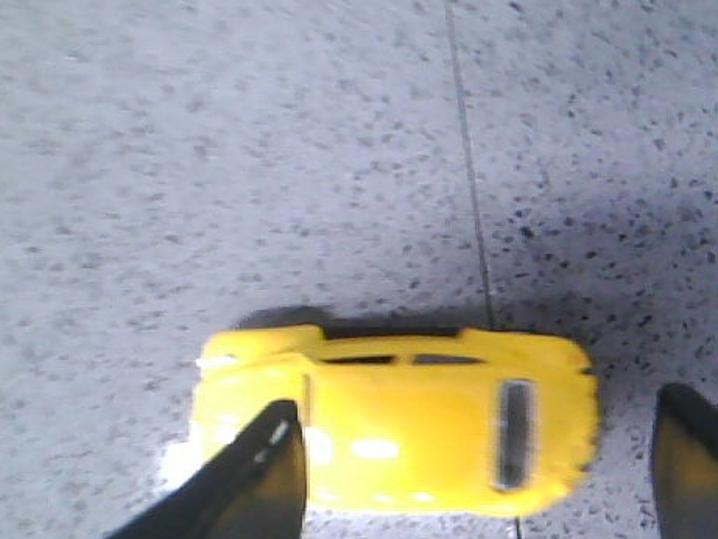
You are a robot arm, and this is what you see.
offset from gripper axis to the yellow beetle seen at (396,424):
2 centimeters left, 3 centimeters down
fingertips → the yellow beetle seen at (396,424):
6 centimeters
